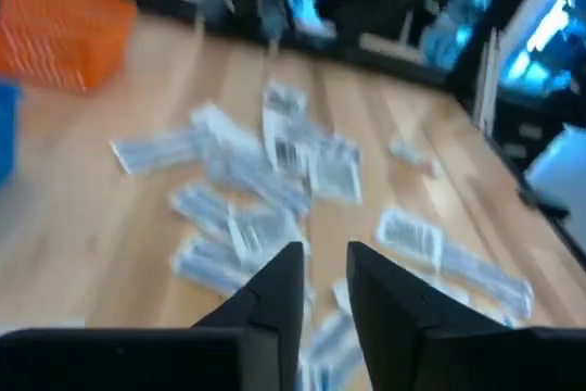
I need to move sideways to line up with the orange tray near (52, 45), and the move is 21.4 centimetres left.
To be level with the orange tray, the gripper must still advance 22.1 centimetres.
Seen from the wrist camera, the blue-striped packet near (198, 202) is offset from the fingertips by 8.4 centimetres left.
In this camera frame, the fingers aim at the orange tray once they move up.
Along the tool axis, the blue-striped packet near (198, 202) sits beyond the tool tip by 15.1 centimetres.
